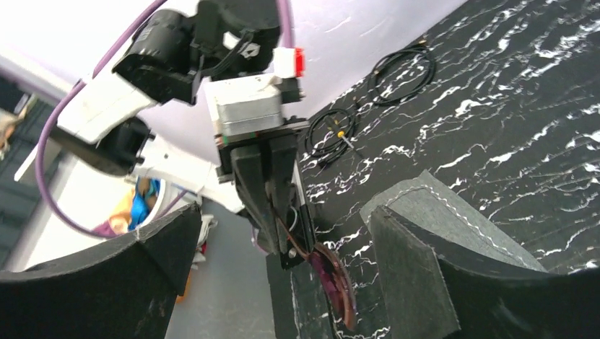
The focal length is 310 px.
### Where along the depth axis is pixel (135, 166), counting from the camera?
Approx. 48 centimeters

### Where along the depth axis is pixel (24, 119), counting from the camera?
Approx. 201 centimeters

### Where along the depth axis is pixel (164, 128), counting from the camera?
Approx. 80 centimeters

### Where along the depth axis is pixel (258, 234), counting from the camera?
Approx. 74 centimeters

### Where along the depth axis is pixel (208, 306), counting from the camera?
Approx. 72 centimeters

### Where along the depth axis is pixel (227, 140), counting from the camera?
Approx. 25 centimeters

